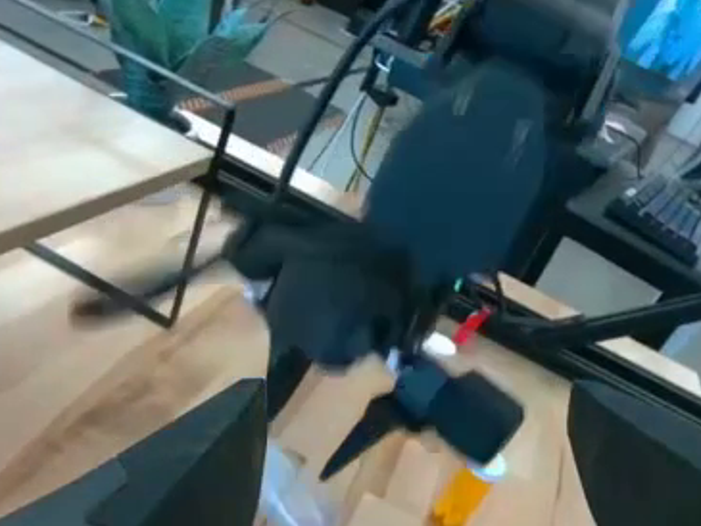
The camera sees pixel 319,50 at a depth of 504 centimetres.
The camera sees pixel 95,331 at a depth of 44 centimetres.
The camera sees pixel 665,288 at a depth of 92 centimetres.
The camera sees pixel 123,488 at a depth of 7 centimetres.
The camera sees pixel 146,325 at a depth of 47 centimetres.
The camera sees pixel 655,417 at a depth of 8 centimetres.
